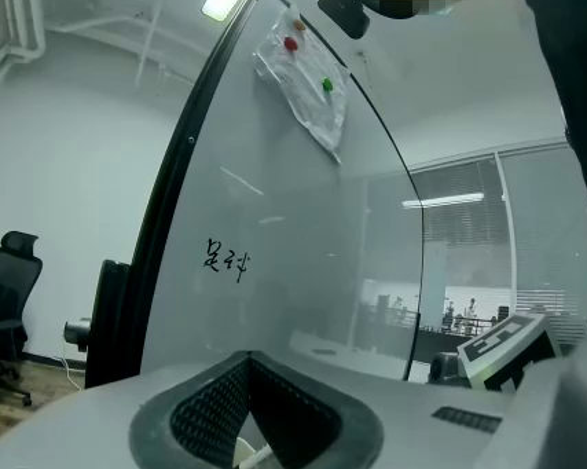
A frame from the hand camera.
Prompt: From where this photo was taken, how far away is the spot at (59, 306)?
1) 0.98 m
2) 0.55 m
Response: 1

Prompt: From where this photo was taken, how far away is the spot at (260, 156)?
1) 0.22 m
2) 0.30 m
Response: 1

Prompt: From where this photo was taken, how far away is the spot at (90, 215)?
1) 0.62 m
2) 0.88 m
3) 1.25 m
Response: 3

